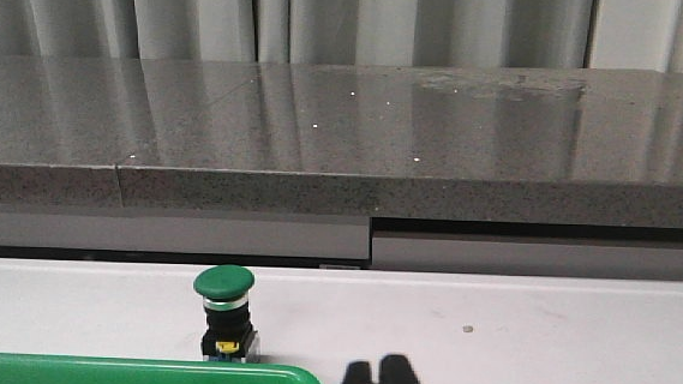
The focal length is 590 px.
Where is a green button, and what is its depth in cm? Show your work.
Pixel: (222, 282)
Endpoints: (195, 282), (253, 282)
Apparent size = 253 − 195 = 58 px
True size ≈ 3.7 cm
Depth = focal length × true size ÷ apparent size = 590 × 3.7 ÷ 58 = 37.6 cm
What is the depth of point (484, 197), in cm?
51.1
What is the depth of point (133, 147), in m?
0.575
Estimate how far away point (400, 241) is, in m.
0.551
